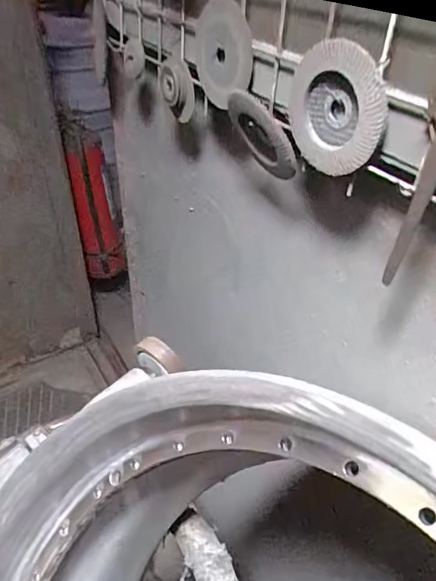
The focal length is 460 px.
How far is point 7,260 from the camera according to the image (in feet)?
5.134

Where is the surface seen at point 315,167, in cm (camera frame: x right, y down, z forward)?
(8.2, -10.4, 38.5)

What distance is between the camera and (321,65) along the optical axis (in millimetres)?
338

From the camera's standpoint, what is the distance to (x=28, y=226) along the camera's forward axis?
1.532 metres

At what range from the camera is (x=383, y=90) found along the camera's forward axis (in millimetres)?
316

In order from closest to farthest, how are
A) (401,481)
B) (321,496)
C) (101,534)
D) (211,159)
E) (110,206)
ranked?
(401,481), (101,534), (211,159), (321,496), (110,206)

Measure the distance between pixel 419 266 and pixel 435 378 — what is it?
0.382 feet

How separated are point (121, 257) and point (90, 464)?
1310 millimetres

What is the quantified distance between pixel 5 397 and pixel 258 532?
4.003 ft

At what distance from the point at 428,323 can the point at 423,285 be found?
40mm

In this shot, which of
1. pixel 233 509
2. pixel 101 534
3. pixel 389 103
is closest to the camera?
pixel 389 103

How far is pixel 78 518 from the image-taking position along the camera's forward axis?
1.349ft

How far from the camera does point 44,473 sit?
1.261 ft

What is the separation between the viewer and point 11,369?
1.726m

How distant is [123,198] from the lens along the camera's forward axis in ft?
2.973

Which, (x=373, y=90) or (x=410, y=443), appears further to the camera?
(x=373, y=90)

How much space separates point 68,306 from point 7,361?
0.306 metres

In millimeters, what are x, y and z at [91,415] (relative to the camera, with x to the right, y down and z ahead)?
(-101, 101, 367)

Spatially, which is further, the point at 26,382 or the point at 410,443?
the point at 26,382

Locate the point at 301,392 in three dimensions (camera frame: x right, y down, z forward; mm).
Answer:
(49, 59, 267)

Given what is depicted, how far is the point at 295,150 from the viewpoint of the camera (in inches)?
15.77

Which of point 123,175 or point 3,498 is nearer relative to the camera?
point 3,498

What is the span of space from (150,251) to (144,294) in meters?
0.151
